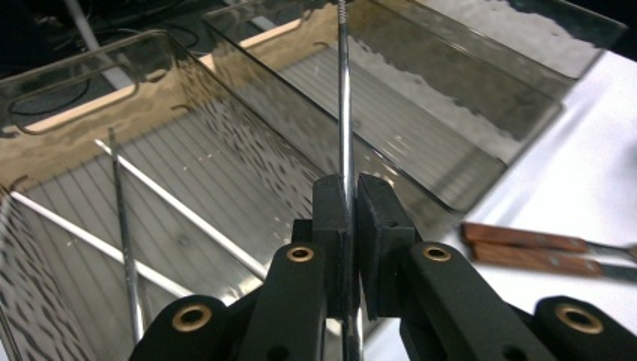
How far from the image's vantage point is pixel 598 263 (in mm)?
246

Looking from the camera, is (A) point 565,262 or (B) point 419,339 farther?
(A) point 565,262

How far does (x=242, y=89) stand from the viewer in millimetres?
287

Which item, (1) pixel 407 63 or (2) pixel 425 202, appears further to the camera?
(1) pixel 407 63

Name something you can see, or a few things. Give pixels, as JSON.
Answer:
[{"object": "rod", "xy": [343, 98]}]

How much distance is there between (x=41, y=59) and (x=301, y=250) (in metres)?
1.526

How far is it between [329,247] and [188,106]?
277 millimetres

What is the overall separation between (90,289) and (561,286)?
32.8 cm

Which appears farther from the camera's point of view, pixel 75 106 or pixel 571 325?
pixel 75 106

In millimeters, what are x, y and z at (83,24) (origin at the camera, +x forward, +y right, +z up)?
(1286, -937, 620)

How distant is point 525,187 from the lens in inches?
11.55

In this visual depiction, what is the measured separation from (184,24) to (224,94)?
170.1cm

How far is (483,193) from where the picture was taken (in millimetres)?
249

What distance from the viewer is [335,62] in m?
0.378

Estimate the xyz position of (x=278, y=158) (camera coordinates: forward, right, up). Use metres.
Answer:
(0.221, -0.027, 0.015)

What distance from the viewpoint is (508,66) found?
0.293 m

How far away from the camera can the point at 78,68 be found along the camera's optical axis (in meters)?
0.234

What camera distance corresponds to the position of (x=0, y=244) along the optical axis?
179mm
